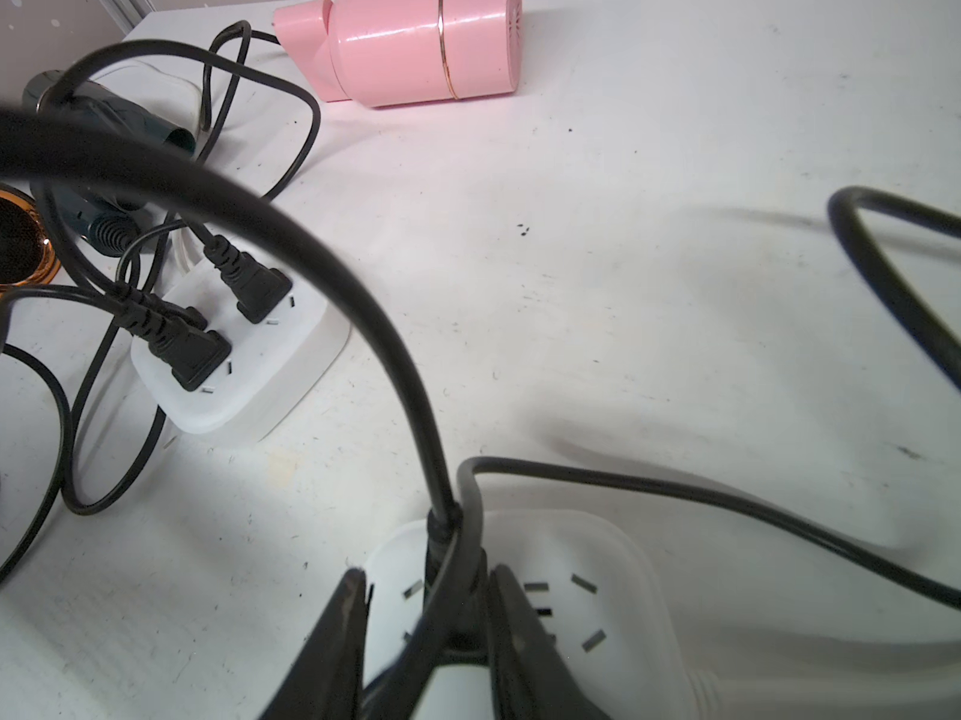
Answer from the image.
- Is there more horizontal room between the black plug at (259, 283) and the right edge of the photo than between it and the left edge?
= yes
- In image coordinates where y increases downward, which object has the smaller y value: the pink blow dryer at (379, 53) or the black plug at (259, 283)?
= the pink blow dryer
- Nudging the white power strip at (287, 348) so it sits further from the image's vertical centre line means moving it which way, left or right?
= left
